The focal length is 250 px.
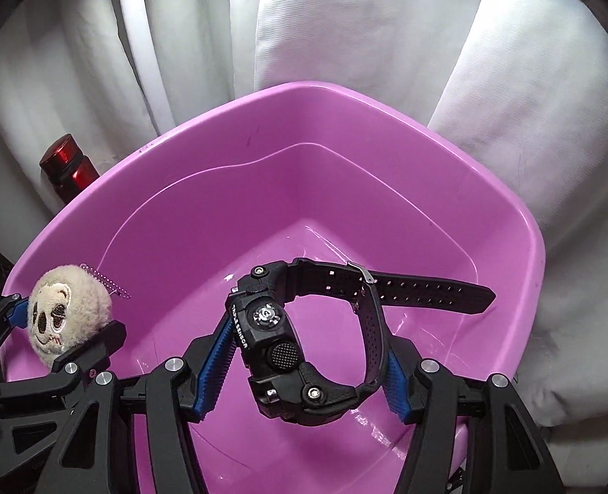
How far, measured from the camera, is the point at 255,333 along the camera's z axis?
8.4cm

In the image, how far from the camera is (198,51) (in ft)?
0.87

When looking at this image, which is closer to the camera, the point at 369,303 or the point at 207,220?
the point at 369,303

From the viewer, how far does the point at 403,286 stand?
117 millimetres

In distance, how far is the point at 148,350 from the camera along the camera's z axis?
0.806 feet

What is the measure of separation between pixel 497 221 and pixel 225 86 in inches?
17.13

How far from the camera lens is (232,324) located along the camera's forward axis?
0.319 ft

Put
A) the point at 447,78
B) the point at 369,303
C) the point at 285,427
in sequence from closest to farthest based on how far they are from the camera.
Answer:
1. the point at 369,303
2. the point at 447,78
3. the point at 285,427

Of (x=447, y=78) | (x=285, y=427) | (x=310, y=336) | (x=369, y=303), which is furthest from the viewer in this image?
(x=310, y=336)

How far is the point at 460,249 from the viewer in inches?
7.24

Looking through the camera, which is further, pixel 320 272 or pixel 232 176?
pixel 232 176

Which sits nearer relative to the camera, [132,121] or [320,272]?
[320,272]

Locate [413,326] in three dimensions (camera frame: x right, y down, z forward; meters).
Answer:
(0.128, 0.092, 0.265)

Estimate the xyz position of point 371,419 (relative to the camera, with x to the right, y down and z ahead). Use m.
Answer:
(0.072, 0.182, 0.216)

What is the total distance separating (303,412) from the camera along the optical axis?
69mm

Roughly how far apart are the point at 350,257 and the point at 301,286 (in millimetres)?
200

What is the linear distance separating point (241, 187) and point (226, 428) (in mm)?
251

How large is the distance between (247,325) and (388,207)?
187 mm

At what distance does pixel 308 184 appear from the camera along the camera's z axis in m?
0.29

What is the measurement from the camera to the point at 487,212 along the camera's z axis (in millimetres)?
149

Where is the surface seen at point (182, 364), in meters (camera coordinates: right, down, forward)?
(-0.040, 0.038, 0.069)

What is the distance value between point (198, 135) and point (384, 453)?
13.82 inches

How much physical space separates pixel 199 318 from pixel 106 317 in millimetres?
177
